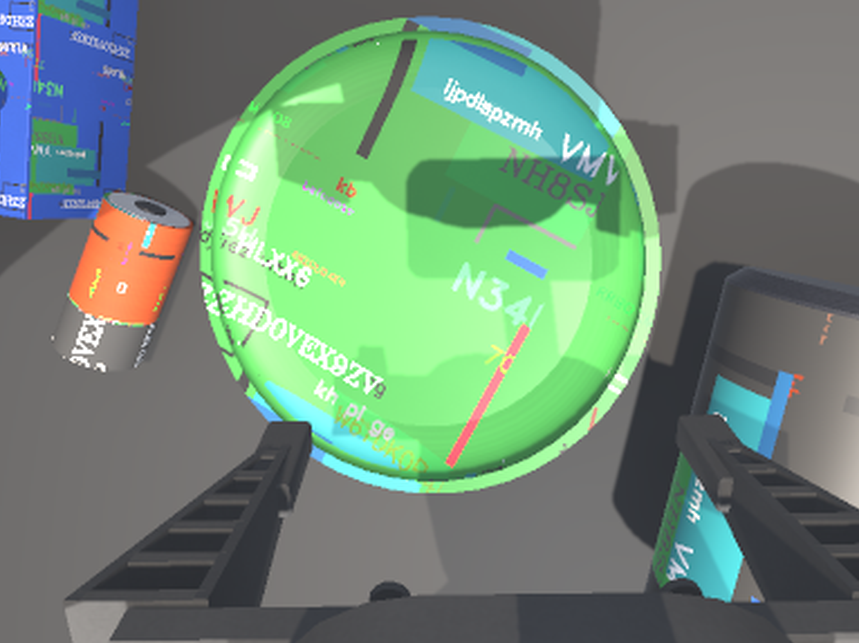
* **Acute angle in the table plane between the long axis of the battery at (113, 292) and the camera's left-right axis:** 65 deg
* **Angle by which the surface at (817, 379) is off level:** 31 deg
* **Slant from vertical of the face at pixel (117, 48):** 0 deg
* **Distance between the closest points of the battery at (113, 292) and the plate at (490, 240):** 0.2 inches
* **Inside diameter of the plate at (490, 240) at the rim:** 6.2 inches
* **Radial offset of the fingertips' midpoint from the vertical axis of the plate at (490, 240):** 2.1 inches
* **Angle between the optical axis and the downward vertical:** 18 deg
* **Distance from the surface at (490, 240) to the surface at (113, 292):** 5.4 inches
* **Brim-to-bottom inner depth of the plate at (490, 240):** 0.4 inches
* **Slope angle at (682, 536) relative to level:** 68 deg
